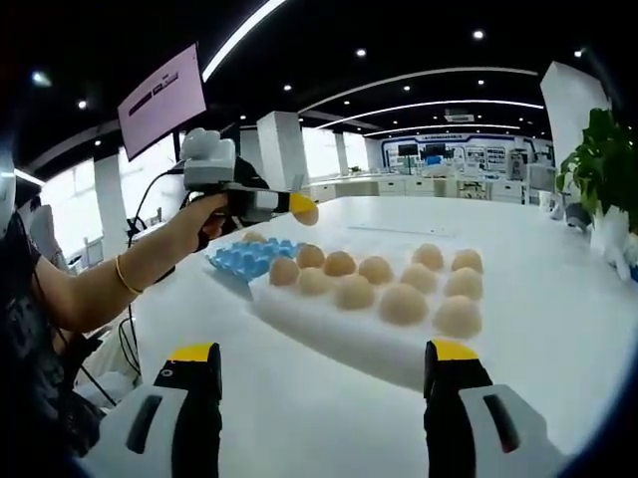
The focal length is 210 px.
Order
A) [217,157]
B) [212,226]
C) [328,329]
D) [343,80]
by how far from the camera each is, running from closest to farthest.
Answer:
[328,329]
[217,157]
[212,226]
[343,80]

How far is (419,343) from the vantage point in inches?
5.48

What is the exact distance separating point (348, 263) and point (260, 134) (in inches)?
201.11

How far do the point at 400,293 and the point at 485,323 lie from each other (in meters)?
0.119

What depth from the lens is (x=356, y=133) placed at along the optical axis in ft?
19.782

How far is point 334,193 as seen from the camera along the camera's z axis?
342.4 cm

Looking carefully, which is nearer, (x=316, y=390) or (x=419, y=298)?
(x=316, y=390)

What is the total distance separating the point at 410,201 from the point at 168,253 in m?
0.941

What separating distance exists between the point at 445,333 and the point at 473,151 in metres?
7.402

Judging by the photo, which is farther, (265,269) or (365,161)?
(365,161)

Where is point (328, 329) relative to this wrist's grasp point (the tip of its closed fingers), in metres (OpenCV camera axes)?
(-0.005, 0.023, 0.063)

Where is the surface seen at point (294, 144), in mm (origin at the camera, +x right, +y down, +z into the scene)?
(-642, -2388, 4486)

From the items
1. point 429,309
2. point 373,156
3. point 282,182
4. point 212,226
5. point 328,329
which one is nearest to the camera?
point 429,309

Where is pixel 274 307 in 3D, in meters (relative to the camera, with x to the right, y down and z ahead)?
(-0.057, 0.073, 0.243)

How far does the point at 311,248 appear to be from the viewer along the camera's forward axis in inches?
12.15

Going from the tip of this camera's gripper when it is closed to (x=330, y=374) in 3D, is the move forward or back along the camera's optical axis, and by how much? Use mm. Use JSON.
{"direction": "forward", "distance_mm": 33}

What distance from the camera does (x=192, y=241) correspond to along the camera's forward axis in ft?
0.751

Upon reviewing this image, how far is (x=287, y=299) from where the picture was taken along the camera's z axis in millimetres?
232

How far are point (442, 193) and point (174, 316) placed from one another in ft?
10.637

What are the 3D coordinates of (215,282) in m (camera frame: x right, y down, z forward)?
(-0.210, 0.070, 0.375)

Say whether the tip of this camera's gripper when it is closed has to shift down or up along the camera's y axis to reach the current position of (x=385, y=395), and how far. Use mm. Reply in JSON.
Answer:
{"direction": "down", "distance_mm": 62}

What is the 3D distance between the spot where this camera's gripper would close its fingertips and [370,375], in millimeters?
67

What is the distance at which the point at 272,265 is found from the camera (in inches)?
10.69

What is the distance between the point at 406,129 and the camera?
5.589 meters

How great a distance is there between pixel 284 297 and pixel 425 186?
2707 millimetres

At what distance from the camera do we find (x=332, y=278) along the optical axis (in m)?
0.253

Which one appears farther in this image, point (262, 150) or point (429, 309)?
point (262, 150)
